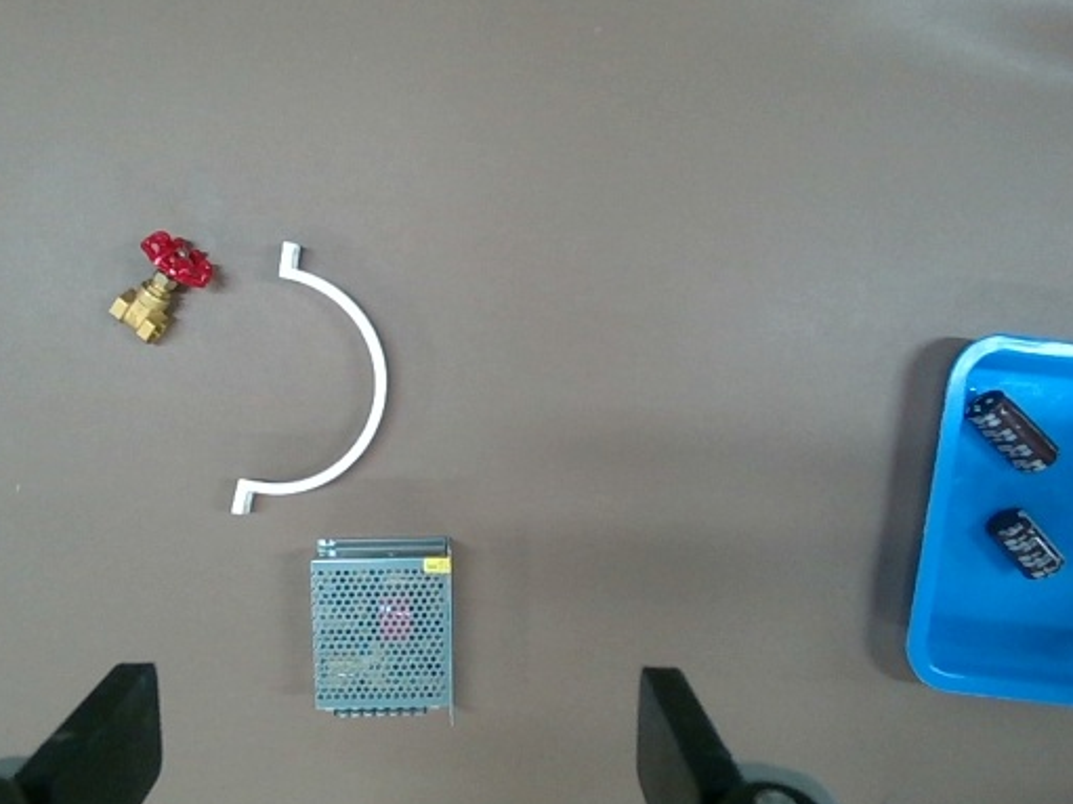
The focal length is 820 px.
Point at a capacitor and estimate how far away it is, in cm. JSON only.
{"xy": [1000, 420], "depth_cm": 57.7}
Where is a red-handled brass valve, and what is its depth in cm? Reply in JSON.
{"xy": [141, 309], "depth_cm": 57.1}
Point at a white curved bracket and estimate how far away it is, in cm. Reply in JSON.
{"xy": [248, 488], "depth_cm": 57.9}
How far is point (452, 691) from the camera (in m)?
0.617
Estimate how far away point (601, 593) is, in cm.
61.4
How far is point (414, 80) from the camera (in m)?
0.588
